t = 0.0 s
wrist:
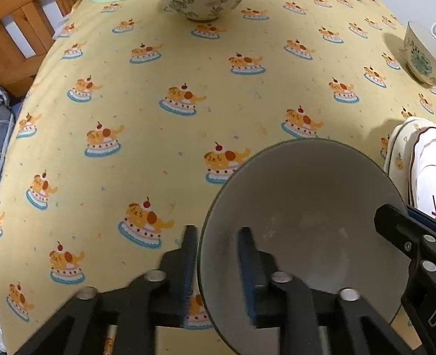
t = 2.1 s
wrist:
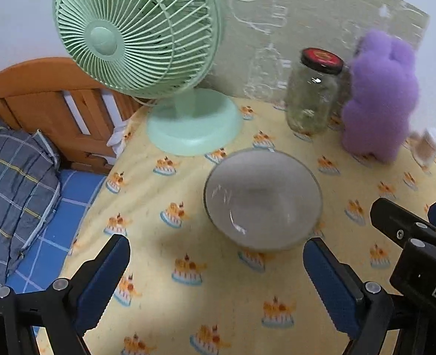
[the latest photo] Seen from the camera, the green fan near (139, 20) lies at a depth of 6.1 inches.
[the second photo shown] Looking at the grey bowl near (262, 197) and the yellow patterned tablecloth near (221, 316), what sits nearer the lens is the yellow patterned tablecloth.
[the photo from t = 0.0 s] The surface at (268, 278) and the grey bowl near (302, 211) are 2.8 inches apart.
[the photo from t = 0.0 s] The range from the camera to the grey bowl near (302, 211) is 5.4 inches.
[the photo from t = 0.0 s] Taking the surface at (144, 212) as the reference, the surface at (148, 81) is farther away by 1.6 inches.
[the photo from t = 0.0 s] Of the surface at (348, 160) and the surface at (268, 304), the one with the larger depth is the surface at (348, 160).
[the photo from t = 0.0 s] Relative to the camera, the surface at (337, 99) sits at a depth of 8.5 inches.
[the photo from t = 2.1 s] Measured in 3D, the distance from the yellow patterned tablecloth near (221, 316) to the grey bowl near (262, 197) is 5.7 inches.
